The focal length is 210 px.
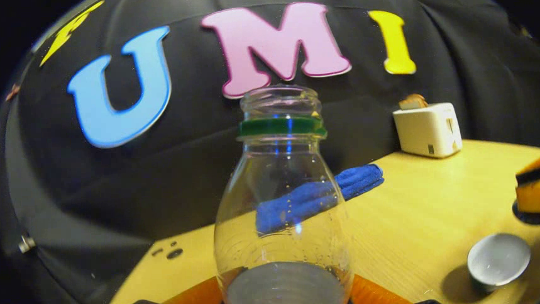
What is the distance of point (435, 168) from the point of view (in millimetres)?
394

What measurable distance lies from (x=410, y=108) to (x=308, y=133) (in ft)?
2.103

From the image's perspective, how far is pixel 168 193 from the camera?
0.459 m

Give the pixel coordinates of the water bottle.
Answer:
(283,243)

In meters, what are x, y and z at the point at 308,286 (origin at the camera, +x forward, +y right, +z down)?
(0.065, 0.016, 0.063)

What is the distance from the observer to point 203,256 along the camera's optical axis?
1.141 feet

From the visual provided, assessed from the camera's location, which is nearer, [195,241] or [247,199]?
[247,199]

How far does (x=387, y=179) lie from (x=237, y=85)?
0.447 metres

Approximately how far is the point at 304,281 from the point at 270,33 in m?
0.556

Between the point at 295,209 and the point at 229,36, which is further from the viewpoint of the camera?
the point at 229,36

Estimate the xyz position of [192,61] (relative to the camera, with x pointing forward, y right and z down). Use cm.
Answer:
(41.9, -18.8, -25.4)

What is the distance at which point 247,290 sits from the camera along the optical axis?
0.067 m

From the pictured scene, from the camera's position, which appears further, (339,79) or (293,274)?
(339,79)

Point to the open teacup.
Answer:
(496, 258)

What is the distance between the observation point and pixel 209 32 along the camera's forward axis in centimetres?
41.5

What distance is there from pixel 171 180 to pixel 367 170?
0.489 meters

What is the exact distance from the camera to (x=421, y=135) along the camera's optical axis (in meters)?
0.470

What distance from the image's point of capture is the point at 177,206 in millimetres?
471

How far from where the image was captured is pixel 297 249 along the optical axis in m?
0.069
